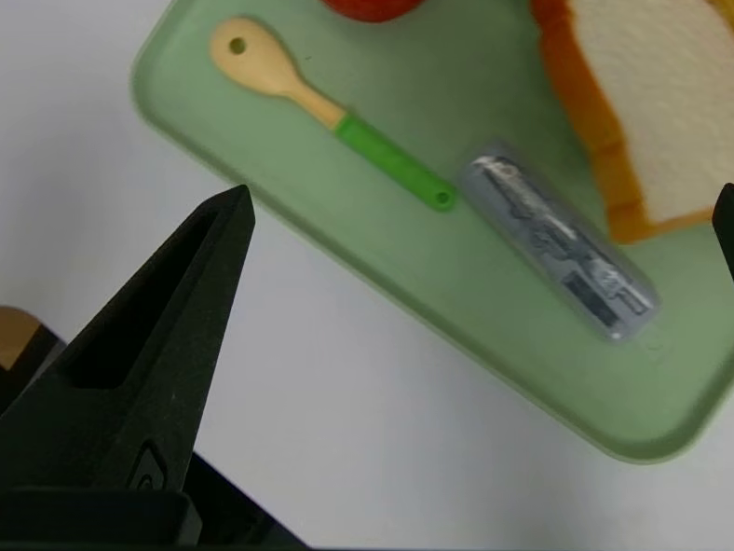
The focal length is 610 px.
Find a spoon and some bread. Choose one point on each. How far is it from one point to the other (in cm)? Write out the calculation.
Spoon: pixel (249, 55), depth ~ 34.2 cm
Bread: pixel (679, 127), depth ~ 23.9 cm
Offset in the image plane ~ 21.0 cm
Depth offset = 34.2 - 23.9 = 10.3 cm
Straight-line distance = sqrt(offset in the image plane**2 + depth offset**2) = sqrt(21.0**2 + 10.3**2) = 23.4 cm
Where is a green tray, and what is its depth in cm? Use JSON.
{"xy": [439, 74], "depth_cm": 34.3}
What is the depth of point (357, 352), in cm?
34.0
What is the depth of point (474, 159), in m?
0.330
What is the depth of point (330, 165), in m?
0.350
